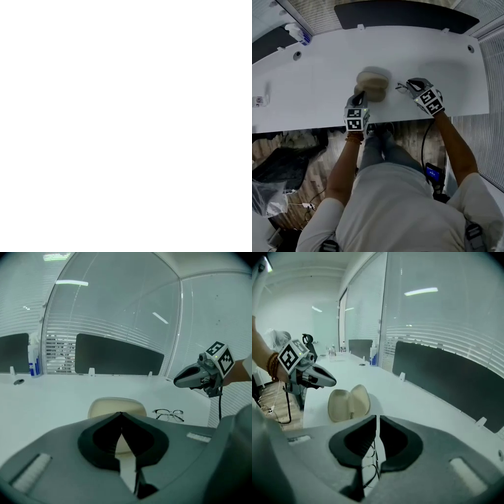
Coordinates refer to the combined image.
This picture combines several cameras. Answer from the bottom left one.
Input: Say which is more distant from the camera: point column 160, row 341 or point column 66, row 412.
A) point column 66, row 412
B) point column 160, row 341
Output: B) point column 160, row 341
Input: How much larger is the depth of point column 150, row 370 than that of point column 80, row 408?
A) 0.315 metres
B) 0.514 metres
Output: B) 0.514 metres
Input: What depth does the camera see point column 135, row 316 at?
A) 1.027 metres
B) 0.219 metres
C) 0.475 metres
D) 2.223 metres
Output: C) 0.475 metres
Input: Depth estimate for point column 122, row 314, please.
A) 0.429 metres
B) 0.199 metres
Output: A) 0.429 metres
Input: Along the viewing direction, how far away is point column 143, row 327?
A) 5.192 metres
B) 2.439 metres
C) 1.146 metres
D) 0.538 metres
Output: D) 0.538 metres
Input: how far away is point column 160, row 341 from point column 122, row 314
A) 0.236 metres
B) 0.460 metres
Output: B) 0.460 metres
